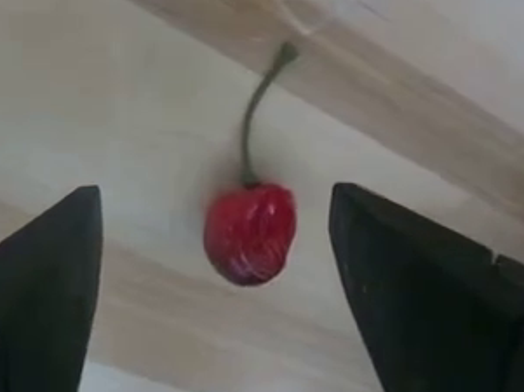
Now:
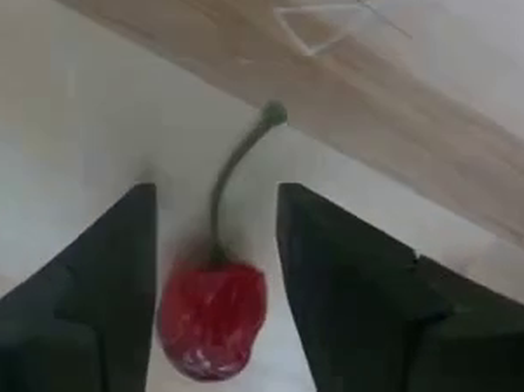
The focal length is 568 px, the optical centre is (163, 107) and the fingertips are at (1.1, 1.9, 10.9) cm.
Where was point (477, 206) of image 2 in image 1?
[452, 168]
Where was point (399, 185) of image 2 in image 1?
[385, 148]
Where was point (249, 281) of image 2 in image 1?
[279, 198]
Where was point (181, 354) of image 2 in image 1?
[228, 262]
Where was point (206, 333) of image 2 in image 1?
[246, 243]
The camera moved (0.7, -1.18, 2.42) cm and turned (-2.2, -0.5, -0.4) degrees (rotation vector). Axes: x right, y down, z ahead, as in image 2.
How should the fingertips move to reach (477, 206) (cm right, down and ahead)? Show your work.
Same point in image 1: (452, 168)
Lens distortion: small
Without the rotation = (452, 168) rotated by (2.2, 0.5, 0.4) degrees = (457, 148)
Disparity in y = 148 - 206 = -58 px
Pixels from centre = 148 - 107 = 41 px
Depth = (focal length * move down - pixels from centre * move ahead) / disparity = (568 * (-1.18) - 41 * 2.42) / (-58) = (-670.24 - 99.22) / (-58) = -769.46 / (-58) = 13.3 cm
Right of the camera = (x - centre x) * depth / focal length = (477 - 163) * 13.3 / 568 = 7.4 cm
Down from the camera = (y - centre y) * depth / focal length = (206 - 107) * 13.3 / 568 = 2.3 cm
From the fingertips = (right, down, depth) - fingertips = (7.4, 2.3, 13.3) - (1.1, 1.9, 10.9) = (6.3, 0.4, 2.4) cm
Between the fingers? no
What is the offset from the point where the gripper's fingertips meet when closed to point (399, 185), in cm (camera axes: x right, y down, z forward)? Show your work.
Same point in image 1: (385, 148)
Lens distortion: small
Without the rotation = (385, 148) rotated by (2.2, 0.5, 0.4) degrees = (390, 128)
Disparity in y = 128 - 185 = -57 px
Pixels from centre = 128 - 107 = 21 px
Depth = (focal length * move down - pixels from centre * move ahead) / disparity = (568 * (-1.18) - 21 * 2.42) / (-57) = (-670.24 - 50.82) / (-57) = -721.06 / (-57) = 12.7 cm
Right of the camera = (x - centre x) * depth / focal length = (399 - 163) * 12.7 / 568 = 5.3 cm
Down from the camera = (y - centre y) * depth / focal length = (185 - 107) * 12.7 / 568 = 1.7 cm
From the fingertips = (right, down, depth) - fingertips = (5.3, 1.7, 12.7) - (1.1, 1.9, 10.9) = (4.2, -0.2, 1.8) cm
Between the fingers? no
